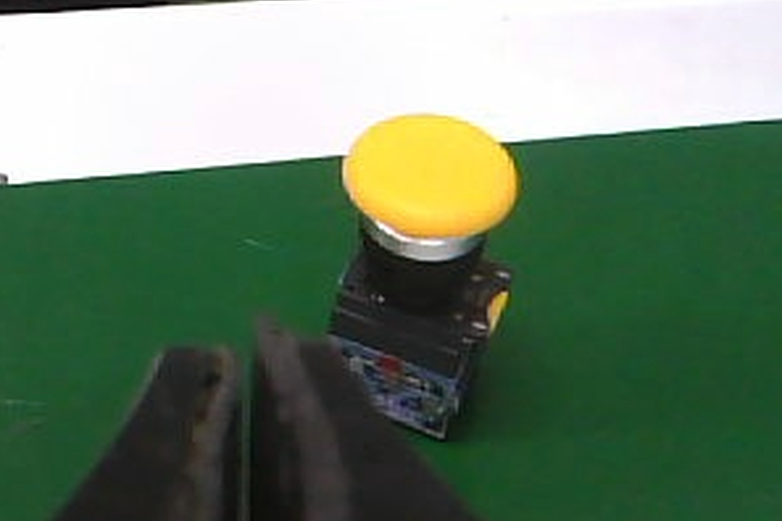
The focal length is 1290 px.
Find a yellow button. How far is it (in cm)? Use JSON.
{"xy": [427, 174], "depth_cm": 28.8}
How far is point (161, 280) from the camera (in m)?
0.360
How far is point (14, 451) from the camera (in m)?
0.317
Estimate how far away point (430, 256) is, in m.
0.289
